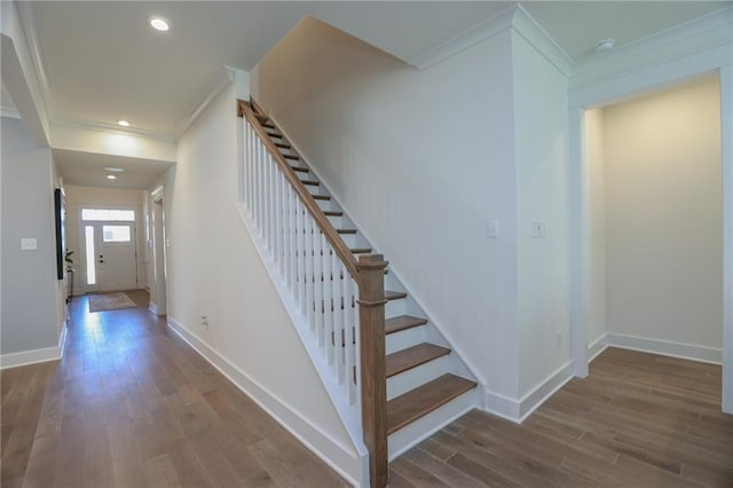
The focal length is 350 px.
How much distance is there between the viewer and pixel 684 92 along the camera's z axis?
3.27 m

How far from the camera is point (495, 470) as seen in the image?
1807 mm

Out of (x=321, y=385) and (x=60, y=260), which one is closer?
(x=321, y=385)

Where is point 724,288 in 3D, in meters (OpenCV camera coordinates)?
(2.37, 0.29, 2.30)

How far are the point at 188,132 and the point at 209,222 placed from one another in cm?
134

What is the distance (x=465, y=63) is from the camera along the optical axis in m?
2.47

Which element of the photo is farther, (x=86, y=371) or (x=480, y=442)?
(x=86, y=371)

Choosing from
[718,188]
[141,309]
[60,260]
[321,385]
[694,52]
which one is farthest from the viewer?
[141,309]

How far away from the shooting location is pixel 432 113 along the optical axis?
8.82 feet

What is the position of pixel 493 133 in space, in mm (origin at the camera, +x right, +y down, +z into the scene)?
(853, -745, 2344)

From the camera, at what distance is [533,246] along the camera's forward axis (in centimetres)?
245

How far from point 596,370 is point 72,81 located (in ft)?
17.2

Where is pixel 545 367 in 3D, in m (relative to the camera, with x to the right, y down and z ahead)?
(1.35, 0.93, 2.61)

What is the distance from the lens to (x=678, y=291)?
11.0ft

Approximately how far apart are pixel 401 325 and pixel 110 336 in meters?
4.33

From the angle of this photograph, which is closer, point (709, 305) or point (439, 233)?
point (439, 233)

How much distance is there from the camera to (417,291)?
2.87m

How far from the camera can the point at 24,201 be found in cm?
376

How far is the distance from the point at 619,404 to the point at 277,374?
7.91 ft

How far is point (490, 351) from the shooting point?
7.97ft

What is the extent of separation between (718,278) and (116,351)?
6.22 m

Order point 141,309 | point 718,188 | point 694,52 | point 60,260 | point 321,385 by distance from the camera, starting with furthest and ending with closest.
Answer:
point 141,309
point 60,260
point 718,188
point 694,52
point 321,385

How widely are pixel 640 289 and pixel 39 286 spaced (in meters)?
6.42
